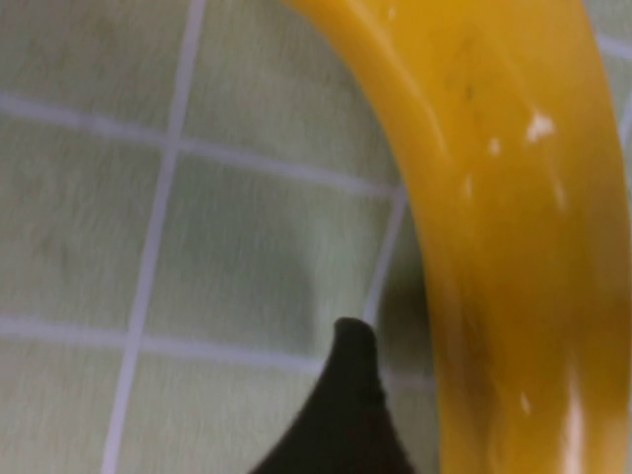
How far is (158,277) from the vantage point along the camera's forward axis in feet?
0.366

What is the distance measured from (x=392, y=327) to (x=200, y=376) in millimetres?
40

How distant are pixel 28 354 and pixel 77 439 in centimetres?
1.9

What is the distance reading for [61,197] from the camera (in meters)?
0.106

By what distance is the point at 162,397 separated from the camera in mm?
116

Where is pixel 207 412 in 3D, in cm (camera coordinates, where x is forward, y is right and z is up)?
(11.9, -2.1, -3.3)

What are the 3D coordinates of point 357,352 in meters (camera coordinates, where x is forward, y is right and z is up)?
(0.098, 0.008, -0.018)

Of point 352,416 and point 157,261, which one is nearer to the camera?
point 352,416

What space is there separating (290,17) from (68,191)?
50 mm

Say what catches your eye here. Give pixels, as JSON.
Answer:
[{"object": "banana", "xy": [494, 197]}]

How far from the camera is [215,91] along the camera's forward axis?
106 millimetres

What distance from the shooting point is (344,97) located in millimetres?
111

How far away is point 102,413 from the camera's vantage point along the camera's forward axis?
0.115 metres

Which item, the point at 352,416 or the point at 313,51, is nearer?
the point at 352,416

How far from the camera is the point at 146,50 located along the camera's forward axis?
0.103m

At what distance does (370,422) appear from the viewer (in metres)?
0.077
